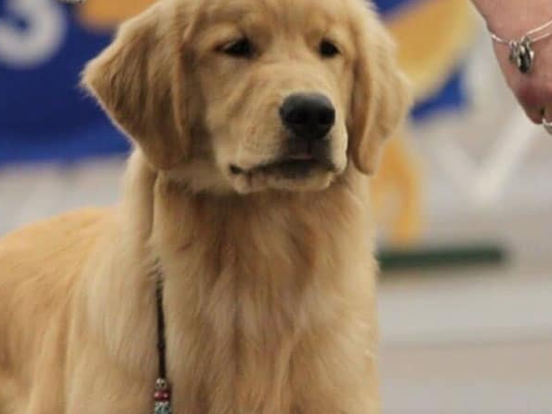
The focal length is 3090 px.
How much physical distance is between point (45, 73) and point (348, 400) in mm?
8193

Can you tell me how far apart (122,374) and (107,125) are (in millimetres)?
8381

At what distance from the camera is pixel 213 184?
16.3ft

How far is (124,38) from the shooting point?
5.23 m

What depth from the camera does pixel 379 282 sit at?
12.4 m

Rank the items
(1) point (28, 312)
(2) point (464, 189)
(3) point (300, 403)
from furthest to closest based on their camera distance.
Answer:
1. (2) point (464, 189)
2. (1) point (28, 312)
3. (3) point (300, 403)

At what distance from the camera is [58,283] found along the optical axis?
5.70m

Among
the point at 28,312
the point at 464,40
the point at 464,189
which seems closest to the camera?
the point at 28,312

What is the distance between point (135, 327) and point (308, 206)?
411 millimetres

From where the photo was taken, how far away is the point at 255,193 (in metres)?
5.01

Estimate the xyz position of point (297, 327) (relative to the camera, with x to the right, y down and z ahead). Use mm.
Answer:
(34, 188, 4855)

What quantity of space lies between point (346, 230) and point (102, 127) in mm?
8124

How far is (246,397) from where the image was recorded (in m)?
4.69

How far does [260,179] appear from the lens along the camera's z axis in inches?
186

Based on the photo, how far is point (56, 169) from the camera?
13393mm

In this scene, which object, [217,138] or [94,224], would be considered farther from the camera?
[94,224]

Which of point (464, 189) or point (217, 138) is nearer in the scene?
point (217, 138)

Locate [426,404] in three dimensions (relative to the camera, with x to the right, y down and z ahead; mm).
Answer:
(407, 535, 8385)

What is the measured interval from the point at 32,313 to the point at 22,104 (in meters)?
7.30

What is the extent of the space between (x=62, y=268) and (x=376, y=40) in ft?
2.80

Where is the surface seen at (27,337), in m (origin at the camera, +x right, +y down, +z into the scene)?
(-0.46, 0.24, 5.70)

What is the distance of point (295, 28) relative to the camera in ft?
16.1

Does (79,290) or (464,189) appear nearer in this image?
(79,290)
